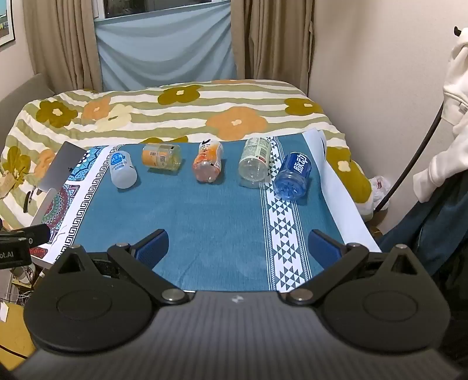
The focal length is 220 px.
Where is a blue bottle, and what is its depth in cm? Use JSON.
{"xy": [291, 180], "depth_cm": 40.2}
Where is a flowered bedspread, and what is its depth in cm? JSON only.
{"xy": [223, 110], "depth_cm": 109.4}
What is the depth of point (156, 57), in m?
1.46
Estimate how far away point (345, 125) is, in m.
1.10
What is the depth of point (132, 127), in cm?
101.5
